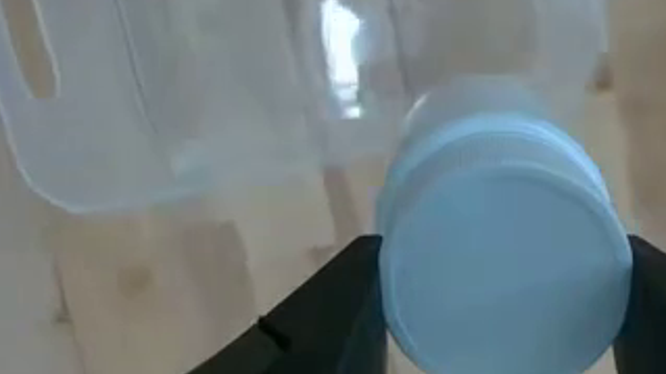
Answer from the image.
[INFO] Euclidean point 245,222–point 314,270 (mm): 37
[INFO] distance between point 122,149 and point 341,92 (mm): 99
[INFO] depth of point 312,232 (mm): 308
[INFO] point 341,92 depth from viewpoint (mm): 292
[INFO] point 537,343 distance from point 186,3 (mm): 242
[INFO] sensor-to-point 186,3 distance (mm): 295
